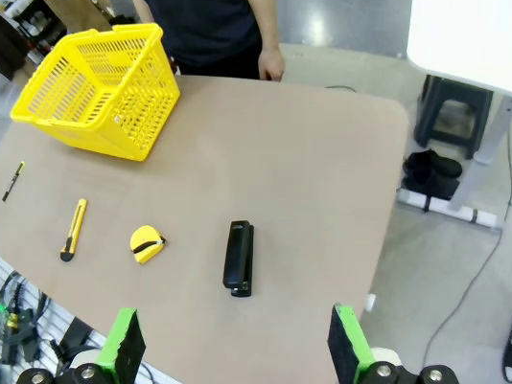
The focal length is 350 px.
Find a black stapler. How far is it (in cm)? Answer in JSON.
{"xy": [239, 253], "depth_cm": 53.0}
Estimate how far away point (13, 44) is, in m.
1.83
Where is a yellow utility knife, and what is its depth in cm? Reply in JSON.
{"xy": [66, 255], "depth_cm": 68.4}
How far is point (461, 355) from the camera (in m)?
1.10
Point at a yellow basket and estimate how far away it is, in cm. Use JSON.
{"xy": [122, 114], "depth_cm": 62.1}
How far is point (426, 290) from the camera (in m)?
1.25
